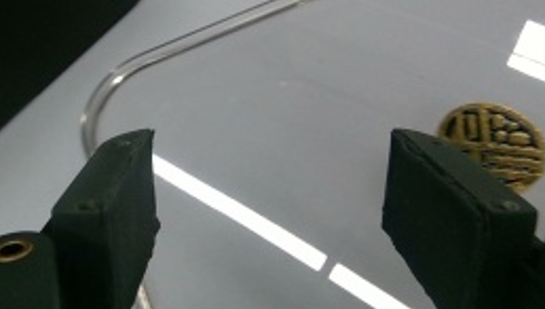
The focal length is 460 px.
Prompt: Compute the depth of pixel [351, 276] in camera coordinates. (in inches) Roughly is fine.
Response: 7 in

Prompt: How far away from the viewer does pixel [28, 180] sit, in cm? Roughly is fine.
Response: 19 cm

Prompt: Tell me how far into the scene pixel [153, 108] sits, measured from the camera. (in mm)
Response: 207 mm

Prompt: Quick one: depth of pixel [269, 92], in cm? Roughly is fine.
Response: 21 cm

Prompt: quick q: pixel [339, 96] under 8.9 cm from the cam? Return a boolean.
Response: false

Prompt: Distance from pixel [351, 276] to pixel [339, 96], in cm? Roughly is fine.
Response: 8 cm

